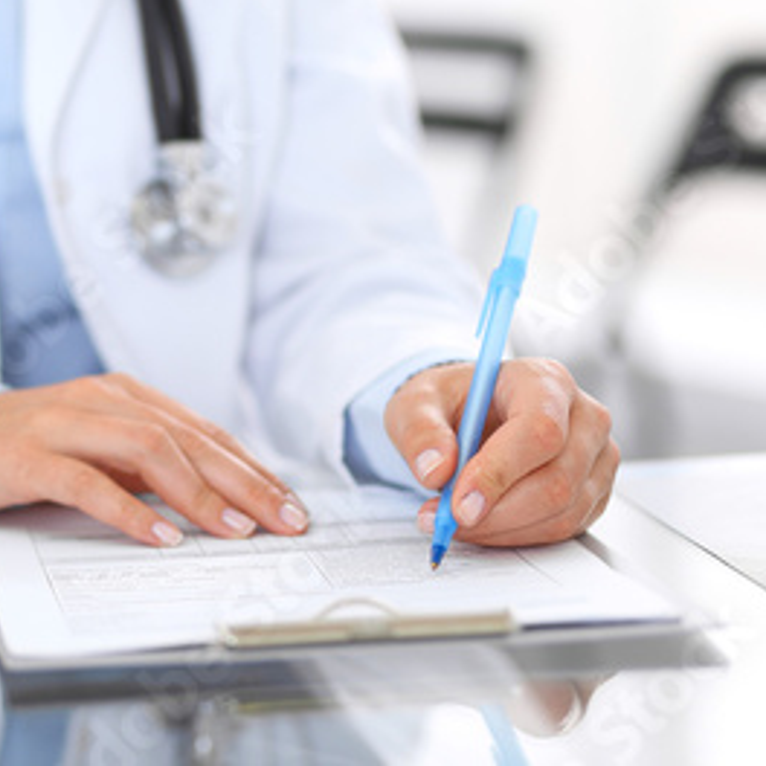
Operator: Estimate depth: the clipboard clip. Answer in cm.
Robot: ~79.3 cm
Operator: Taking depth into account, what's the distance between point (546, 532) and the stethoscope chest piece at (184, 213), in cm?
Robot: ~30.4 cm
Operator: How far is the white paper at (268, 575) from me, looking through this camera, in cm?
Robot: ~85.6 cm
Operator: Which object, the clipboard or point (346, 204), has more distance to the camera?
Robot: point (346, 204)
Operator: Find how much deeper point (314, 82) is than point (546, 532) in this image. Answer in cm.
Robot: ~33.7 cm
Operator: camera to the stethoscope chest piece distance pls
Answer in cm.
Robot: ~114.5 cm
